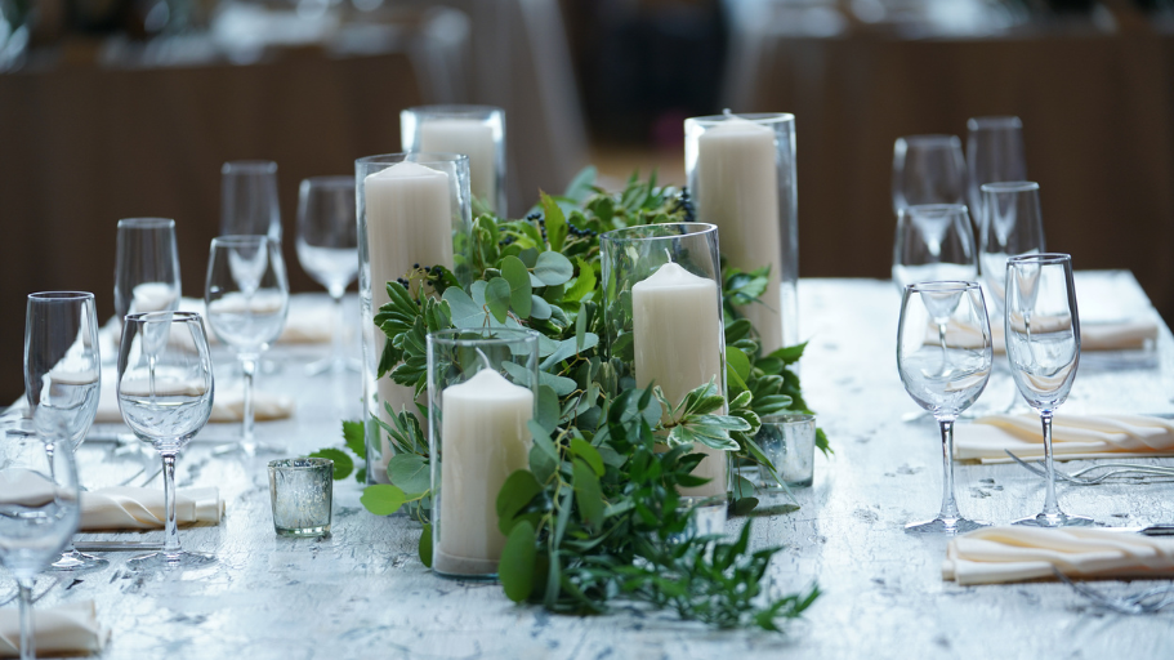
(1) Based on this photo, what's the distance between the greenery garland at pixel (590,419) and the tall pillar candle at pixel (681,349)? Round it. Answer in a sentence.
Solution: Going straight from the greenery garland at pixel (590,419) to the tall pillar candle at pixel (681,349) covers 0.1m.
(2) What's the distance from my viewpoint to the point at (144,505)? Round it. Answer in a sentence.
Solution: The estimated depth of the point at (144,505) from the camera is 1.7m.
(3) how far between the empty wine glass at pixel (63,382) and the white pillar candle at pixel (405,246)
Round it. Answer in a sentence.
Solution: The empty wine glass at pixel (63,382) and the white pillar candle at pixel (405,246) sit about 0.3m from each other.
